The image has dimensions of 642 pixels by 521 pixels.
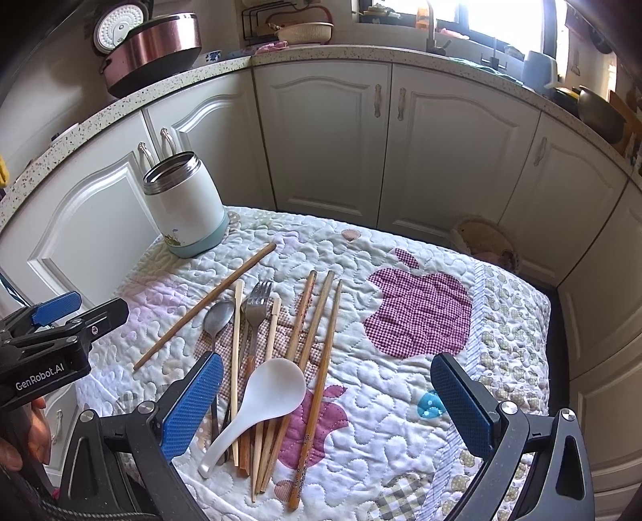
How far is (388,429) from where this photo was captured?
0.596 ft

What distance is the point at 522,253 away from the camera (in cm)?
74.9

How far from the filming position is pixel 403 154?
68.6 centimetres

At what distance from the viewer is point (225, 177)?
2.285 feet

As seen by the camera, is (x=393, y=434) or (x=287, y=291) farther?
(x=287, y=291)

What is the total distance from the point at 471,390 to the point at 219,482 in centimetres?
21.9

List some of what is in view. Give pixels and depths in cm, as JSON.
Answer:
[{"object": "white insulated food jar", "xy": [185, 209], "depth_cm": 26.6}, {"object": "quilted patchwork cover", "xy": [401, 401], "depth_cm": 19.6}, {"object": "metal spoon", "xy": [217, 317], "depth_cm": 25.6}, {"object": "white plastic ladle", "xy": [265, 397], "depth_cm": 19.0}, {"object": "fork", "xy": [257, 305], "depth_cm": 25.2}]

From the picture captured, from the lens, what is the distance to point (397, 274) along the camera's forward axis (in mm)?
281

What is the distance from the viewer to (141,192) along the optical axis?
0.427 metres

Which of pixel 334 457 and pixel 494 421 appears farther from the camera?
pixel 334 457

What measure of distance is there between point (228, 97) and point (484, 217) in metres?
0.941

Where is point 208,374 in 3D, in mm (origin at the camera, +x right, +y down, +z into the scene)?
(-51, 40, 96)

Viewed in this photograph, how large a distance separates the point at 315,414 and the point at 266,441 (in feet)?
0.167

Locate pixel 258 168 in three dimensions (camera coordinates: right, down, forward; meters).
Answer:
(-0.247, -0.444, 0.854)

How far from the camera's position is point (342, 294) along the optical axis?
0.270 meters

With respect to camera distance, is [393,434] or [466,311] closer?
[393,434]

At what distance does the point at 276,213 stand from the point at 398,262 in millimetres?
191

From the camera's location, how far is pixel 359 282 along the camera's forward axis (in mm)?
279
